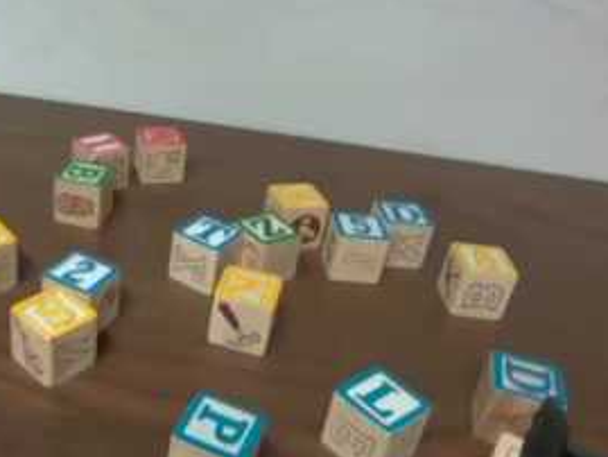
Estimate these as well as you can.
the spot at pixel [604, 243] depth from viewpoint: 56.0 cm
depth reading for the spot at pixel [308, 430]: 33.9 cm
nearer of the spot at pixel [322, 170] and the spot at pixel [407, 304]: The spot at pixel [407, 304]
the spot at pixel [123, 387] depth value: 33.4 cm
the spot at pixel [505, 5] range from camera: 58.5 cm
